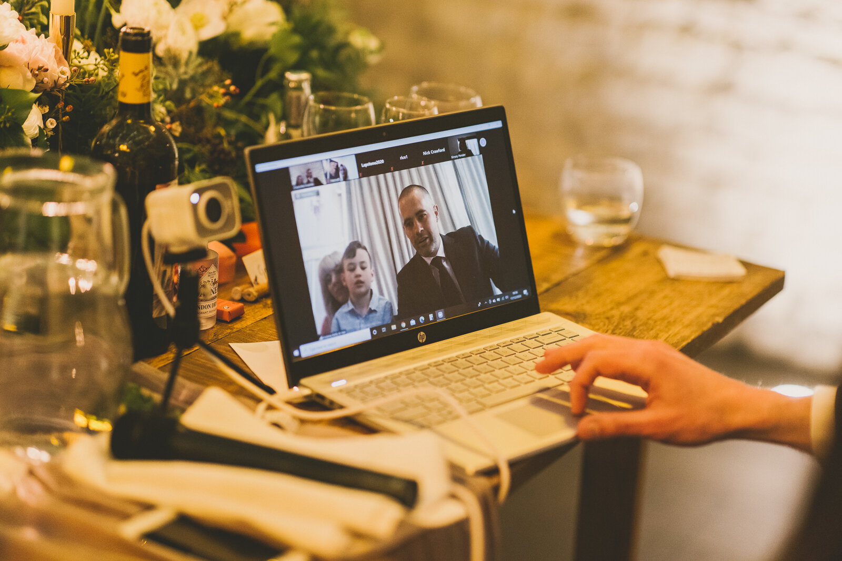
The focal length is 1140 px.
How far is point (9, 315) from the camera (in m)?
0.84
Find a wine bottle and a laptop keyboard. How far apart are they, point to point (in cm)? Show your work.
Wine bottle: pixel (137, 181), depth: about 98.3 cm
Laptop keyboard: pixel (470, 379), depth: about 99.1 cm
Offset across the image: about 33.5 cm
Depth offset = 99.1 - 98.3 = 0.8 cm
Total distance = sqrt(offset across the image^2 + depth offset^2) = sqrt(33.5^2 + 0.8^2) = 33.5 cm
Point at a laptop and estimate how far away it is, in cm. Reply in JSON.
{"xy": [417, 284], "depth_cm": 103.7}
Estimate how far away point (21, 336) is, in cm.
84.1
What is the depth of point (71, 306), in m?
0.84
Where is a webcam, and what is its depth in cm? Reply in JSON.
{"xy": [193, 214], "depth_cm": 86.0}
